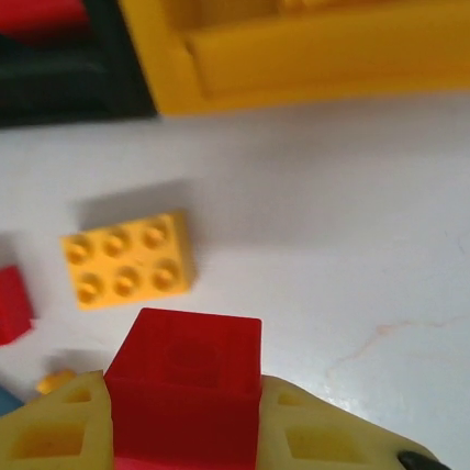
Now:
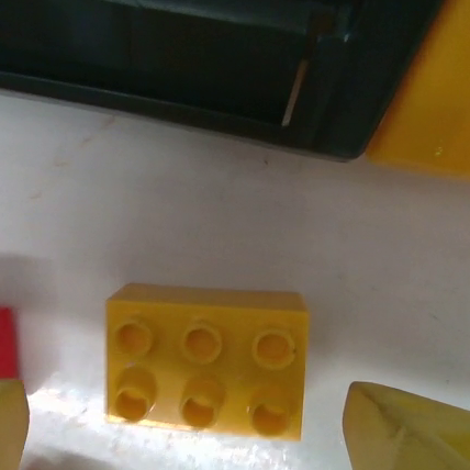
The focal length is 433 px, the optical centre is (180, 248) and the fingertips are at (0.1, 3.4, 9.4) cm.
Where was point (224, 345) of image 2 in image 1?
[128, 245]
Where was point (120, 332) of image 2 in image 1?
[70, 253]
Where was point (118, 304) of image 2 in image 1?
[66, 238]
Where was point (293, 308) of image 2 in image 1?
[161, 215]
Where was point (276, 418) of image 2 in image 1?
[168, 281]
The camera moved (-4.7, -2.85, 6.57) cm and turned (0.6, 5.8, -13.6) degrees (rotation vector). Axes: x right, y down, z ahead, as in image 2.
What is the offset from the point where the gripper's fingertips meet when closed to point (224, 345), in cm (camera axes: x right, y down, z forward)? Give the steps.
Match in image 1: (128, 245)
Lens distortion: small
Corrected for the turn = (128, 245) rotated by (-0.6, -5.8, 13.6) degrees = (85, 232)
Shift in x = 85 - 224 = -139 px
Pixels from centre = 85 - 180 = -95 px
Depth = (focal length * move right - pixels from centre * move ahead) / shift = (433 * (-4.7) - (-95) * 6.57) / (-139) = (-2035.1 - (-624.15)) / (-139) = -1410.95 / (-139) = 10.2 cm
Right of the camera = (x - centre x) * depth / focal length = (224 - 180) * 10.2 / 433 = 1.0 cm
Down from the camera = (y - centre y) * depth / focal length = (345 - 248) * 10.2 / 433 = 2.3 cm
Offset = (right, down, depth) - fingertips = (1.0, 2.3, 10.2) - (0.1, 3.4, 9.4) = (0.9, -1.1, 0.8) cm
Between the fingers? maybe
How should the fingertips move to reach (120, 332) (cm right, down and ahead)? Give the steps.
Match in image 1: (70, 253)
Lens distortion: small
Corrected for the turn = (70, 253) rotated by (-0.6, -5.8, 13.6) degrees = (24, 226)
Shift in y = 226 - 332 = -106 px
Pixels from centre = 226 - 248 = -22 px
Depth = (focal length * move down - pixels from centre * move ahead) / shift = (433 * (-2.85) - (-22) * 6.57) / (-106) = (-1234.05 - (-144.54)) / (-106) = -1089.51 / (-106) = 10.3 cm
Right of the camera = (x - centre x) * depth / focal length = (120 - 180) * 10.3 / 433 = -1.4 cm
Down from the camera = (y - centre y) * depth / focal length = (332 - 248) * 10.3 / 433 = 2.0 cm
Offset = (right, down, depth) - fingertips = (-1.4, 2.0, 10.3) - (0.1, 3.4, 9.4) = (-1.5, -1.4, 0.9) cm
Between the fingers? maybe
